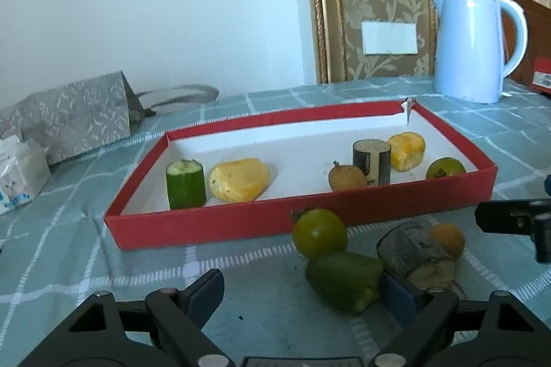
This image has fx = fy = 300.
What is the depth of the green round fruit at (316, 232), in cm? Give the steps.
Actual size ≈ 3.2 cm
Edge pixels: (293, 238), (344, 226)
Size in the image = √((344 - 293)² + (238 - 226)²) = 52 px
Distance from the camera = focal length · actual size / size in the image = 300 · 3.2 / 52 = 18.5 cm
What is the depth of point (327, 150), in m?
0.327
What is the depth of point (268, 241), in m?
0.213
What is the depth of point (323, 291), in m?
0.155
